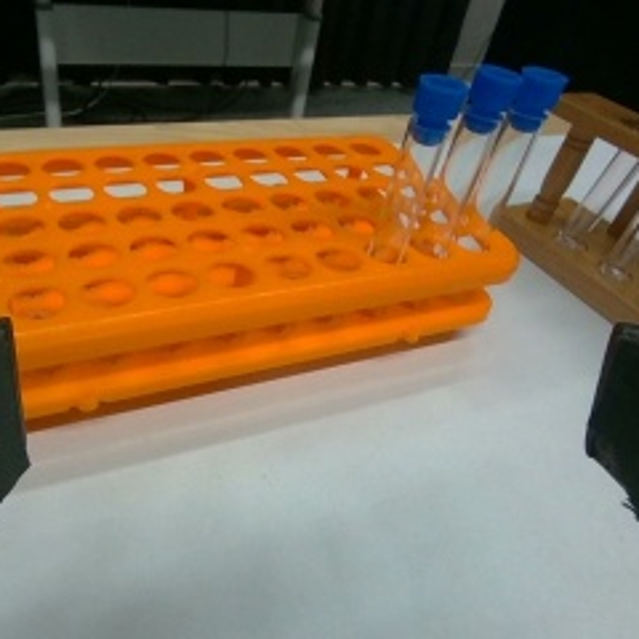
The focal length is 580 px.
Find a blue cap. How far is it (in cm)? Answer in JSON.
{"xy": [541, 83], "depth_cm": 20.5}
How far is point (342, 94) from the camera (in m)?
2.36
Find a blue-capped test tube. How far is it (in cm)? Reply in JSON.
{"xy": [440, 94], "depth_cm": 18.7}
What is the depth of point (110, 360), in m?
0.20
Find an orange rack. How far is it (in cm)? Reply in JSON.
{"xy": [177, 272], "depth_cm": 20.9}
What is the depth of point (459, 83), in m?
0.19
